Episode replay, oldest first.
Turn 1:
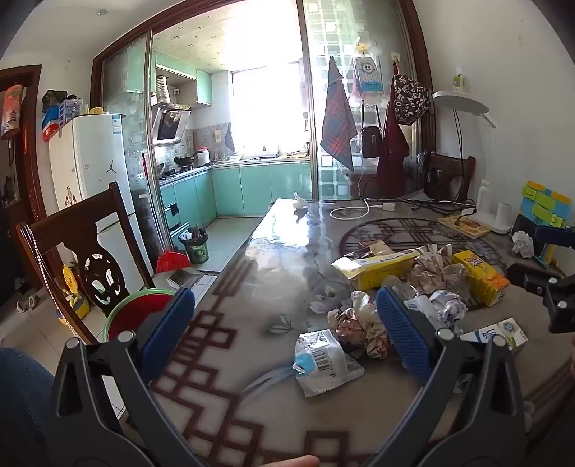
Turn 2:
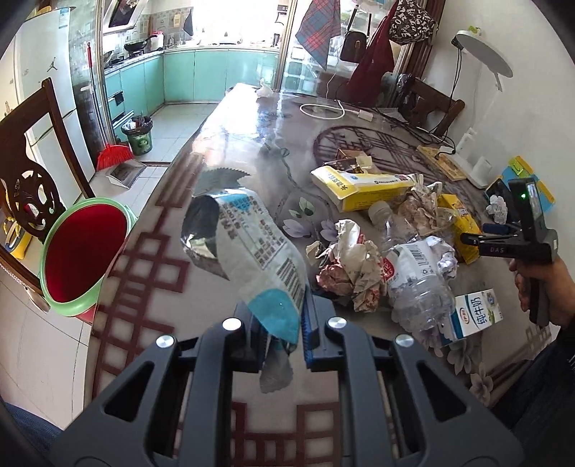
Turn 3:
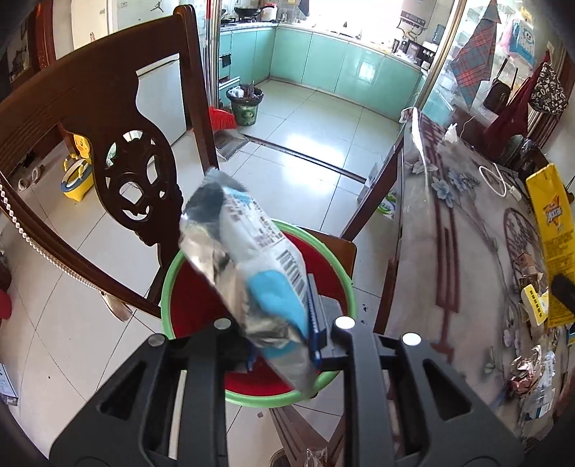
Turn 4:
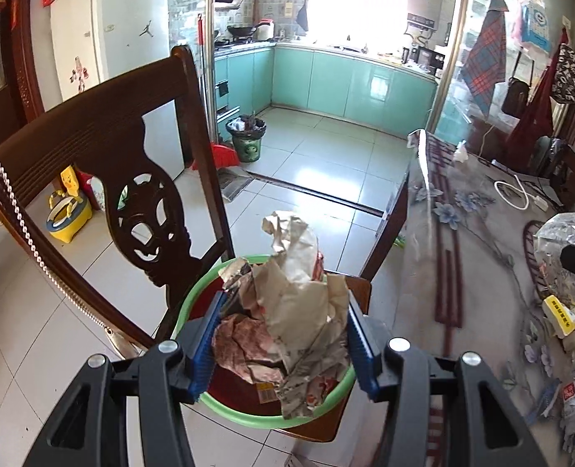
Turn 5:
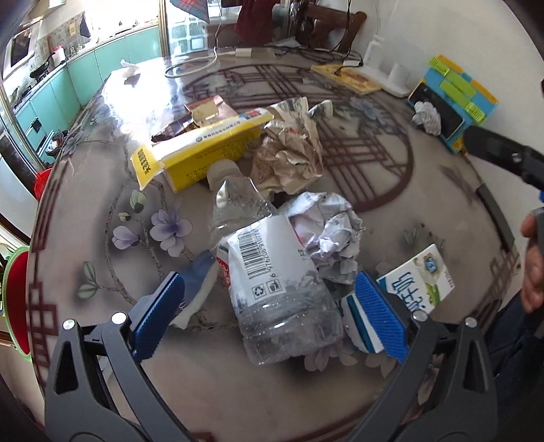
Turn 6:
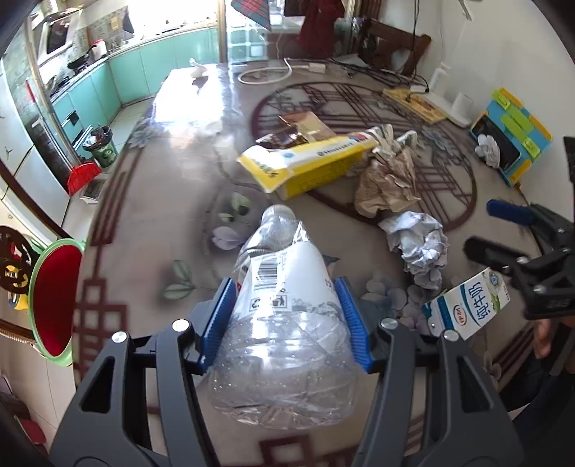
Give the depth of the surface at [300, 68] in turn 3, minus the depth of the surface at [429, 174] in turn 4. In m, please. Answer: 1.649
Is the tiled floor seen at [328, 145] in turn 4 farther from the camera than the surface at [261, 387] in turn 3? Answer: Yes
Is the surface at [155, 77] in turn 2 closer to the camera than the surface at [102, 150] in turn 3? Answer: No
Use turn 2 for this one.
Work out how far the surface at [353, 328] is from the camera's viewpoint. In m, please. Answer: 0.074
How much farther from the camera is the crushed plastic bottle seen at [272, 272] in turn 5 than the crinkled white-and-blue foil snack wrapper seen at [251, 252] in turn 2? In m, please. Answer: 0.035
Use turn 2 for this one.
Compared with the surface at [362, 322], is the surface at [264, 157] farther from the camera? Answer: Yes
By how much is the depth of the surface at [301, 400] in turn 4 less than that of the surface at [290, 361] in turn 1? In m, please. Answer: 0.139
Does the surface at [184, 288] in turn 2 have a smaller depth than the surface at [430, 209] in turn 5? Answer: Yes
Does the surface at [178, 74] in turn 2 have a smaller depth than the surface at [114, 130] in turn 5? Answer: No
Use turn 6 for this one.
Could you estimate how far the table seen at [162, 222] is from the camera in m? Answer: 0.217
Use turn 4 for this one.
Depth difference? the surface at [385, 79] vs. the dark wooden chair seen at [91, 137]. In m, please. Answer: 1.774
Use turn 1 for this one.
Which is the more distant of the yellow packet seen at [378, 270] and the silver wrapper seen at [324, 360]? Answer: yellow packet
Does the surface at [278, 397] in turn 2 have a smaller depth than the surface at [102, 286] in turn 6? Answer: Yes
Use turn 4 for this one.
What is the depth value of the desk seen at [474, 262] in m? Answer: 0.305
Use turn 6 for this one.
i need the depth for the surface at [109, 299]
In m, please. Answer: 0.164
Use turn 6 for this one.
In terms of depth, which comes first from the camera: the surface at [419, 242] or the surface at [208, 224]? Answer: surface at [419, 242]
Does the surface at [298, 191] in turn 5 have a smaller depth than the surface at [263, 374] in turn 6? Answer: No
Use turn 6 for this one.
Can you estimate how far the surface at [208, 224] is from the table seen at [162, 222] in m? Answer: 0.057
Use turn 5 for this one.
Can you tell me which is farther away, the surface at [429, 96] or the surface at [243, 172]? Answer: surface at [429, 96]
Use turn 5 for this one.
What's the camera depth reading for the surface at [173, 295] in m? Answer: 0.093
